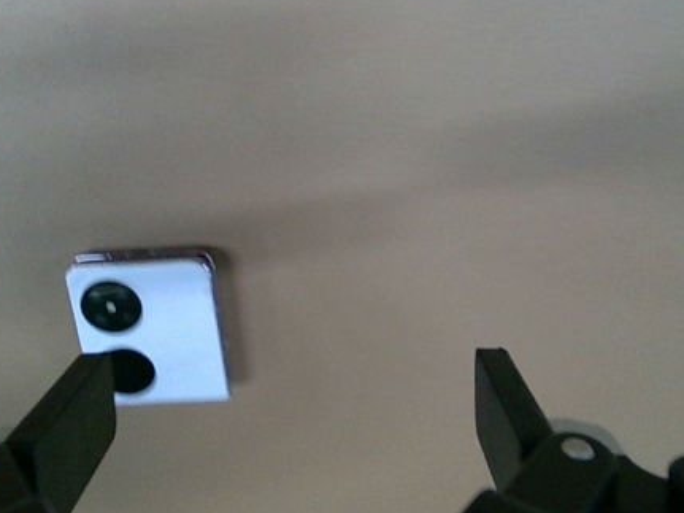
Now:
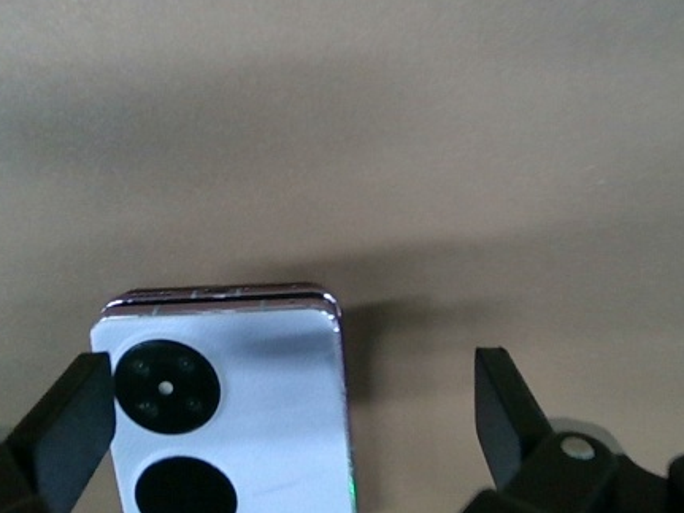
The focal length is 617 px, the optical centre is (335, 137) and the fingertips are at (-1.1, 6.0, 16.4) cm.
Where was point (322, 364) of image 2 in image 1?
[202, 296]
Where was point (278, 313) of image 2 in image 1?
[176, 266]
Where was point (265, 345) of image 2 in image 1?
[169, 285]
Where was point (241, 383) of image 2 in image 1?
[155, 305]
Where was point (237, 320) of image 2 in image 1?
[152, 270]
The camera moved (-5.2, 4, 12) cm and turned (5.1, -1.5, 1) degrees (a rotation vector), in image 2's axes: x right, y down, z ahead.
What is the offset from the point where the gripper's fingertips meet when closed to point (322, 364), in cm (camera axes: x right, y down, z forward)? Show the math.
In image 1: (202, 296)
Lens distortion: small
With the camera's turn undone = (202, 296) rotated by (-5.1, 1.5, -1) degrees = (219, 357)
Shift in x = 219 - 322 = -103 px
Pixels from centre = 219 - 335 = -116 px
Depth = (focal length * move right - pixels from centre * move ahead) / shift = (617 * (-5.2) - (-116) * 12) / (-103) = (-3208.4 - (-1392)) / (-103) = -1816.4 / (-103) = 17.6 cm
Right of the camera = (x - centre x) * depth / focal length = (322 - 335) * 17.6 / 617 = -0.4 cm
Down from the camera = (y - centre y) * depth / focal length = (364 - 137) * 17.6 / 617 = 6.5 cm
From the fingertips = (right, down, depth) - fingertips = (-0.4, 6.5, 17.6) - (-1.1, 6.0, 16.4) = (0.7, 0.5, 1.2) cm
Is that point where the fingertips would close? maybe
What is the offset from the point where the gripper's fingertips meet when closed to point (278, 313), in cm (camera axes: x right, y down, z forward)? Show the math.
In image 1: (176, 266)
Lens distortion: small
With the camera's turn undone = (176, 266) rotated by (-5.1, 1.5, -1) degrees = (192, 326)
Shift in x = 192 - 278 = -86 px
Pixels from centre = 192 - 335 = -143 px
Depth = (focal length * move right - pixels from centre * move ahead) / shift = (617 * (-5.2) - (-143) * 12) / (-86) = (-3208.4 - (-1716)) / (-86) = -1492.4 / (-86) = 17.4 cm
Right of the camera = (x - centre x) * depth / focal length = (278 - 335) * 17.4 / 617 = -1.6 cm
Down from the camera = (y - centre y) * depth / focal length = (313 - 137) * 17.4 / 617 = 5.0 cm
From the fingertips = (right, down, depth) - fingertips = (-1.6, 5.0, 17.4) - (-1.1, 6.0, 16.4) = (-0.5, -1.0, 1.0) cm
Is that point where the fingertips would close? maybe
